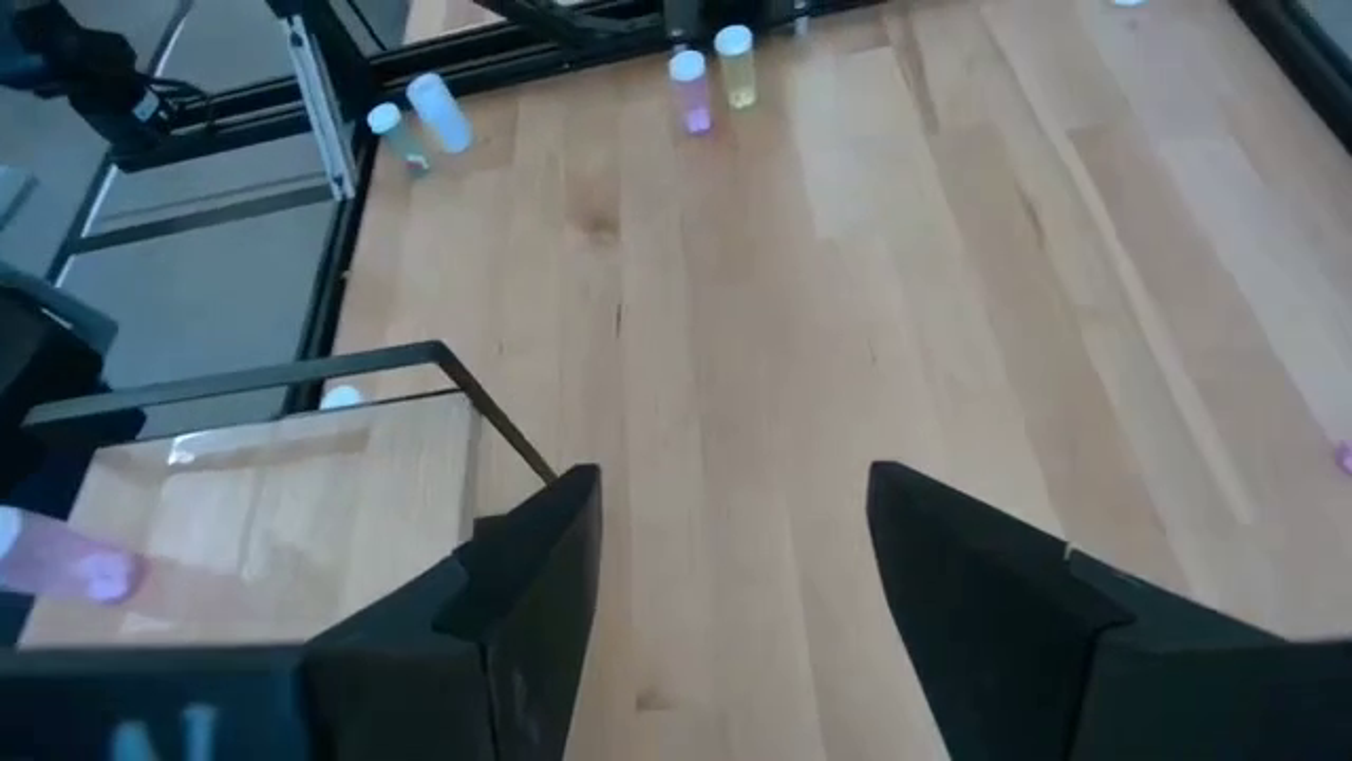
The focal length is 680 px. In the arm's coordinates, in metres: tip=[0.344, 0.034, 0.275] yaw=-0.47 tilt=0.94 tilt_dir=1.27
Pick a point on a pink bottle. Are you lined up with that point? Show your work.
Pink bottle: pixel (58, 563)
Spot straight below the gripper: (816, 697)
Error right in the picture ~ -0.276 m
Error up in the picture ~ 0.030 m
Picture right, in the arm's axes = (cos(yaw), sin(yaw)) = (cos(-0.47), sin(-0.47)) = (0.892, -0.453)
Picture up, in the arm's axes = (-sin(yaw), cos(yaw)) = (0.453, 0.892)
Move = error right * picture right + error up * picture up = -0.276 * (0.892, -0.453) + 0.030 * (0.453, 0.892) = (-0.233, 0.152) m
New position = tip + move = (0.344, 0.034) + (-0.233, 0.152) = (0.111, 0.186) m
Length of the move = sqrt((-0.233)**2 + 0.152**2) = 0.278 m
Lined up (within 0.02 m)? 0.278 >= 0.02, so no
